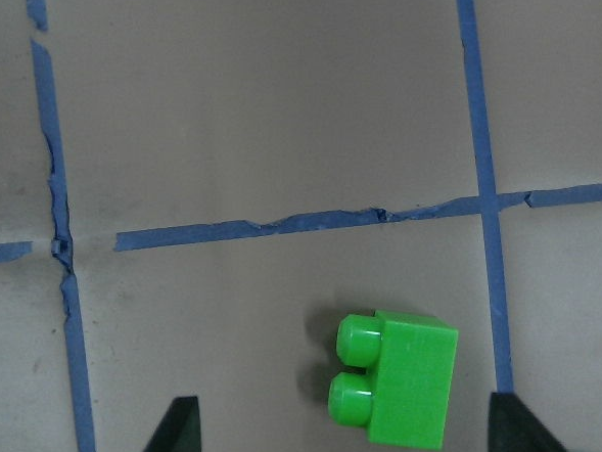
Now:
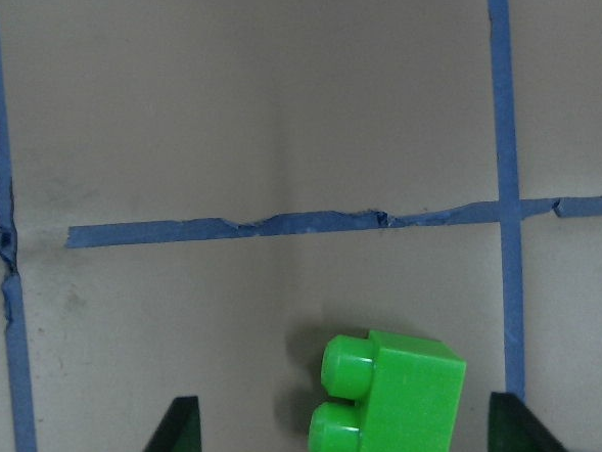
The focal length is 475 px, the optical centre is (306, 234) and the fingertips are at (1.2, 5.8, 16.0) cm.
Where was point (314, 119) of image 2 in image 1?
[320, 132]
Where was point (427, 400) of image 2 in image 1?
[427, 363]
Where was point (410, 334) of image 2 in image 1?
[410, 312]
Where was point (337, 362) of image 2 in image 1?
[350, 336]
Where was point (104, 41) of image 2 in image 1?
[141, 76]
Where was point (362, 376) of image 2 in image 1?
[371, 346]
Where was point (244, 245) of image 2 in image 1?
[266, 242]
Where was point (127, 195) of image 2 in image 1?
[165, 204]
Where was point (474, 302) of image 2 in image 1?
[463, 282]
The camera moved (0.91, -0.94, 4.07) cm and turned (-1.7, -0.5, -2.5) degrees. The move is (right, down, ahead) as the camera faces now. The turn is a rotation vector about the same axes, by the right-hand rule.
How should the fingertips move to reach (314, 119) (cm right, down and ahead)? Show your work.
In image 1: (320, 132)
Lens distortion: small
With the camera's turn undone = (320, 132) rotated by (1.7, 0.5, 2.5) degrees = (329, 118)
Disparity in x = 329 - 314 = 15 px
Pixels from centre = 329 - 306 = 23 px
Depth = (focal length · move right - pixels from centre · move ahead) / disparity = (475 · 0.91 - 23 · 4.07) / 15 = (432.25 - 93.61) / 15 = 338.64 / 15 = 22.6 cm
Right of the camera = (x - centre x) · depth / focal length = (314 - 306) · 22.6 / 475 = 0.4 cm
Down from the camera = (y - centre y) · depth / focal length = (119 - 234) · 22.6 / 475 = -5.5 cm
Offset = (right, down, depth) - fingertips = (0.4, -5.5, 22.6) - (1.2, 5.8, 16.0) = (-0.8, -11.3, 6.6) cm
Between the fingers? no
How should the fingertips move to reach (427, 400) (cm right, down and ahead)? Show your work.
In image 1: (427, 363)
Lens distortion: small
With the camera's turn undone = (427, 363) rotated by (1.7, 0.5, 2.5) degrees = (425, 353)
Disparity in y = 353 - 400 = -47 px
Pixels from centre = 353 - 234 = 119 px
Depth = (focal length · move down - pixels from centre · move ahead) / disparity = (475 · (-0.94) - 119 · 4.07) / (-47) = (-446.5 - 484.33) / (-47) = -930.83 / (-47) = 19.8 cm
Right of the camera = (x - centre x) · depth / focal length = (427 - 306) · 19.8 / 475 = 5.0 cm
Down from the camera = (y - centre y) · depth / focal length = (400 - 234) · 19.8 / 475 = 6.9 cm
Offset = (right, down, depth) - fingertips = (5.0, 6.9, 19.8) - (1.2, 5.8, 16.0) = (3.8, 1.1, 3.8) cm
Between the fingers? no
